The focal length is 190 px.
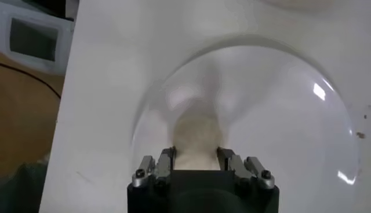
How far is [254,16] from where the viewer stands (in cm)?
27.1

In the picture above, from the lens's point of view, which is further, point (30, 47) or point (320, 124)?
point (30, 47)

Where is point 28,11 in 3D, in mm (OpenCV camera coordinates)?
(-593, -357, 701)

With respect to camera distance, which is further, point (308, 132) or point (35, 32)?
point (35, 32)

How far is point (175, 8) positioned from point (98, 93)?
0.157 metres

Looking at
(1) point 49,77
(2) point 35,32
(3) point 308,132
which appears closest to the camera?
(3) point 308,132

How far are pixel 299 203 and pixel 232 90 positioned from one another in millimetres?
197

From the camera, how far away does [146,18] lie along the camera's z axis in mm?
260

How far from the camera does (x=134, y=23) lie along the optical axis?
259 millimetres

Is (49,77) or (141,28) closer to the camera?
(141,28)

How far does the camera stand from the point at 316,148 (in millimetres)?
276

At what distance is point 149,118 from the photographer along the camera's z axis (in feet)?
0.786

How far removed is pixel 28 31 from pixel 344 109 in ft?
3.253

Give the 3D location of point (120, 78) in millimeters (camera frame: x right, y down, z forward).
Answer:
(-93, -40, 260)

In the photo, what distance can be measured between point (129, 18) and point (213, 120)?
18.1cm

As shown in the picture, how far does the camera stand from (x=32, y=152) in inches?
36.66

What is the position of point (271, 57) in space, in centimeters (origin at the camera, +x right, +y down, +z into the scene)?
(11.0, -6.6, 24.7)

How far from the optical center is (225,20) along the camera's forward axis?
26.9 centimetres

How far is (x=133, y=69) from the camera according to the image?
0.261 meters

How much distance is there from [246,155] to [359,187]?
0.193 m

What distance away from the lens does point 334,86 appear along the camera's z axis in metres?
0.285

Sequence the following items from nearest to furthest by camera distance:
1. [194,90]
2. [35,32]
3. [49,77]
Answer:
[194,90], [35,32], [49,77]

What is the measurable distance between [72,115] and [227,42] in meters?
0.238
